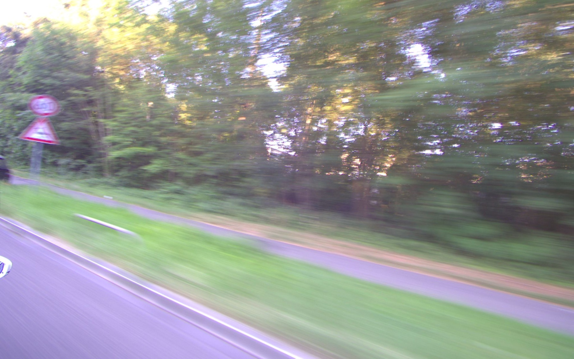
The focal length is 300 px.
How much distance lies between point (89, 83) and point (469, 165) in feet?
74.3

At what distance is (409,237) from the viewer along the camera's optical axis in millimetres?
9758

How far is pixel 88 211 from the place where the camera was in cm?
741

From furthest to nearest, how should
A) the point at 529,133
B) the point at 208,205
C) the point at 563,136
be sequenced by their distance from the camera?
the point at 208,205 → the point at 529,133 → the point at 563,136

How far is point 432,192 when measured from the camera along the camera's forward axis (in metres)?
8.71

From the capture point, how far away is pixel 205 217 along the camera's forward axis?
10767mm

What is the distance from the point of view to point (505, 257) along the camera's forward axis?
25.1 feet

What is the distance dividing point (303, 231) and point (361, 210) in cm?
409

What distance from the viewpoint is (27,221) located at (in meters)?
5.93

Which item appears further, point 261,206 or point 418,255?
point 261,206

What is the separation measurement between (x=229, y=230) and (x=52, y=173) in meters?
18.7

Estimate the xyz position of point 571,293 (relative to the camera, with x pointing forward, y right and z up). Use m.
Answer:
(6.01, 5.76, -2.07)

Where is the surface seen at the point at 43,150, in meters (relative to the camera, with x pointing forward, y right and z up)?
(22.29, -18.52, 2.67)

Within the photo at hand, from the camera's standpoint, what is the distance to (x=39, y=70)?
18124mm

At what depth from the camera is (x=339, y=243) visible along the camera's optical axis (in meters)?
8.46

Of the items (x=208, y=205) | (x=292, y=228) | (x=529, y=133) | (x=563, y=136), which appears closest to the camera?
(x=563, y=136)

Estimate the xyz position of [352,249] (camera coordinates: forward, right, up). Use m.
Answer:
(7.85, 1.71, -1.59)

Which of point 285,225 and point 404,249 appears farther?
point 285,225

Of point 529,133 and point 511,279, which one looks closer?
point 511,279

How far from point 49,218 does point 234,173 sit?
1420 centimetres

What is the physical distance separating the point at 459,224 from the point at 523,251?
163cm

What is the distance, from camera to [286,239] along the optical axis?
8574mm

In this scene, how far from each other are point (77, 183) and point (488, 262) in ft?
67.4
